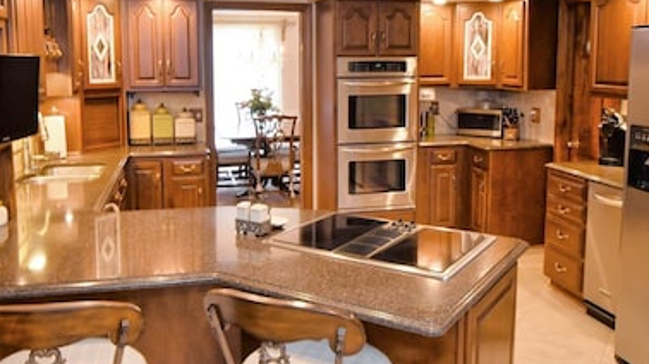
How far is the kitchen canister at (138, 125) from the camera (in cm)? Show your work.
Edges: (139, 100), (139, 145)
True size ~ 38.1 cm
Size in pixels = 145 - 100 = 45 px
Focal length ~ 590 px
Distance from the camera = focal length * true size / size in pixels = 590 * 38.1 / 45 = 499.5 cm
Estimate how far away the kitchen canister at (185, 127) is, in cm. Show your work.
Edges: (185, 107), (185, 143)
True size ~ 30.7 cm
Size in pixels = 143 - 107 = 36 px
Distance from the camera = focal length * true size / size in pixels = 590 * 30.7 / 36 = 503.1 cm
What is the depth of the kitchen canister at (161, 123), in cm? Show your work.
Edges: (162, 103), (162, 143)
True size ~ 34.6 cm
Size in pixels = 143 - 103 = 40 px
Distance from the camera = focal length * true size / size in pixels = 590 * 34.6 / 40 = 510.4 cm
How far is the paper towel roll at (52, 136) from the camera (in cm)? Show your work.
Edges: (58, 114), (60, 158)
True size ~ 31.7 cm
Size in pixels = sqrt((60 - 58)**2 + (158 - 114)**2) = 44 px
Distance from the camera = focal length * true size / size in pixels = 590 * 31.7 / 44 = 425.1 cm
